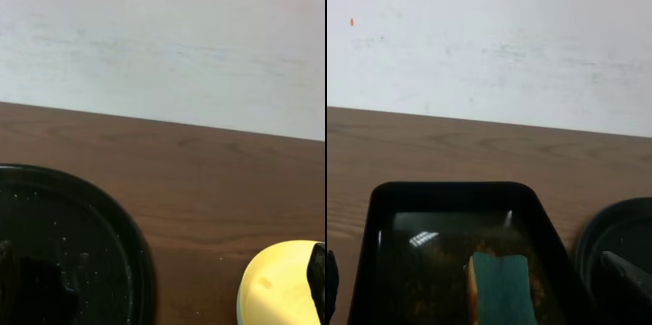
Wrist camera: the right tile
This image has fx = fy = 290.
Query: The spot at (342, 116) or the small black rectangular tray near (445, 212): which one is nearer the camera?
Result: small black rectangular tray near (445, 212)
Query: For the spot at (486, 215) and the spot at (548, 137), which is farther from the camera?
Result: spot at (548, 137)
Query: Would you say the spot at (339, 84) sits under 70 cm away from the camera? True or false?
Result: True
